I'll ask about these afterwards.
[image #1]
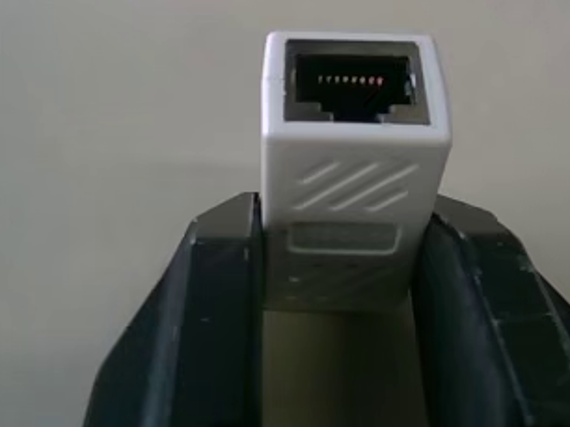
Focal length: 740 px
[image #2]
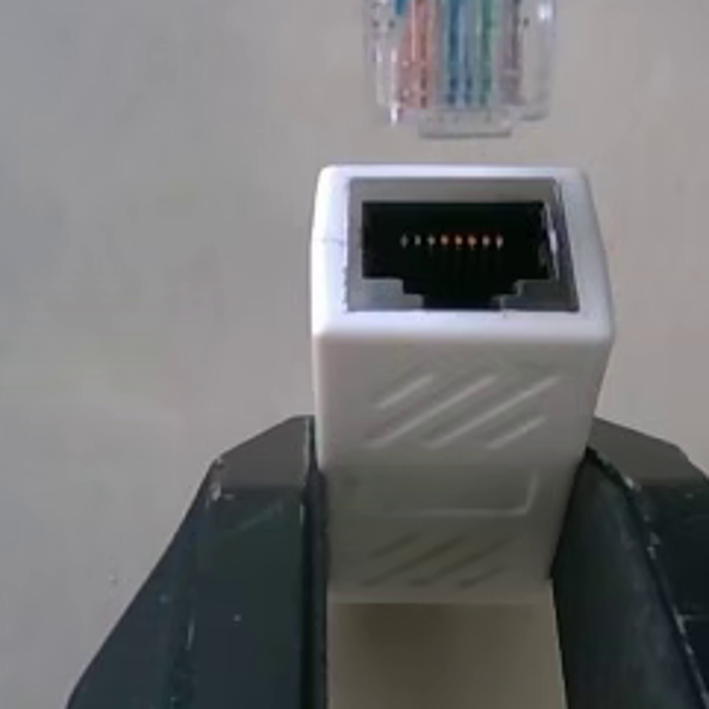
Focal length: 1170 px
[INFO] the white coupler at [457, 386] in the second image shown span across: 2.0 cm.
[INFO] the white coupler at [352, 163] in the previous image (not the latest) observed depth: 8.1 cm.
